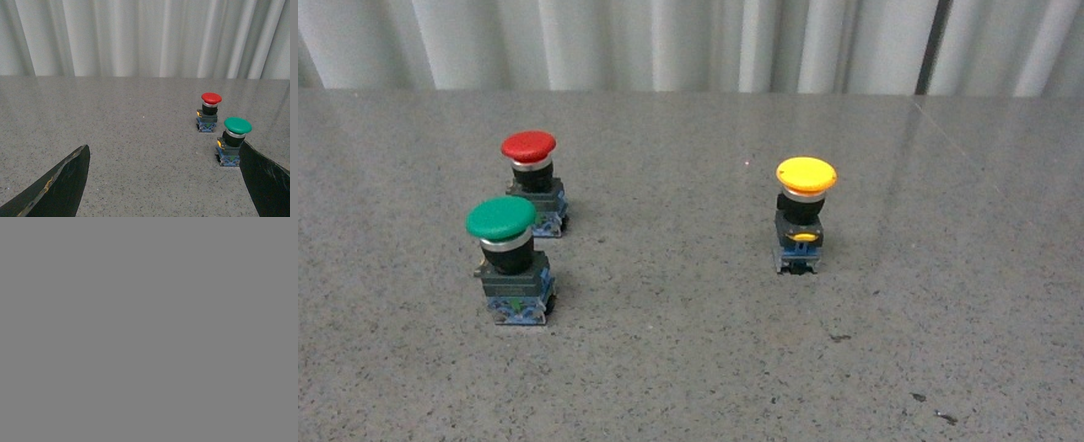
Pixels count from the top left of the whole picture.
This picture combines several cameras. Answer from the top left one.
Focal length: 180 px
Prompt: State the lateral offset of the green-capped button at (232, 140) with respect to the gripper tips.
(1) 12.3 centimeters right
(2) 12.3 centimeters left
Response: (1) 12.3 centimeters right

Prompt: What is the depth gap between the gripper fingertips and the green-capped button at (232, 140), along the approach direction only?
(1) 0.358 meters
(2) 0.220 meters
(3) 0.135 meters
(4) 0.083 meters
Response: (3) 0.135 meters

